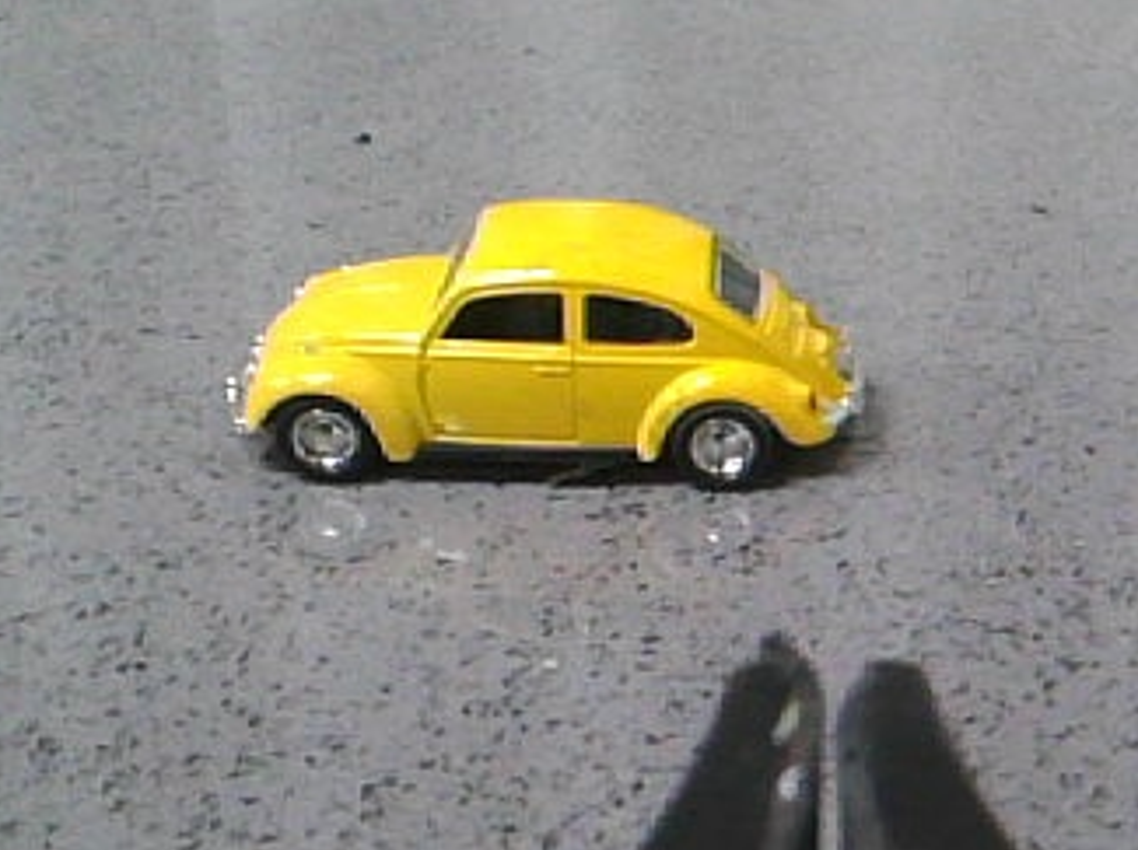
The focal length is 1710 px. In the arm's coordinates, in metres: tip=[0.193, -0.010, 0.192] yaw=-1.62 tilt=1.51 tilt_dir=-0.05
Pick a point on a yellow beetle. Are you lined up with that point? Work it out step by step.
Yellow beetle: at (586, 327)
Where the gripper would land if lowered vertically: below the picture
Error right in the picture ≈ -0.039 m
Error up in the picture ≈ 0.173 m
Picture right, in the arm's axes = (cos(yaw), sin(yaw)) = (cos(-1.62), sin(-1.62)) = (-0.049, -0.999)
Picture up, in the arm's axes = (-sin(yaw), cos(yaw)) = (0.999, -0.049)
Move = error right × picture right + error up × picture up = -0.039 × (-0.049, -0.999) + 0.173 × (0.999, -0.049) = (0.175, 0.030) m
Target = tip + move = (0.193, -0.010) + (0.175, 0.030) = (0.368, 0.020) m
Distance to move = √(0.175² + 0.030²) = 0.178 m
Lined up (within 0.02 m)? 0.178 ≥ 0.02, so no
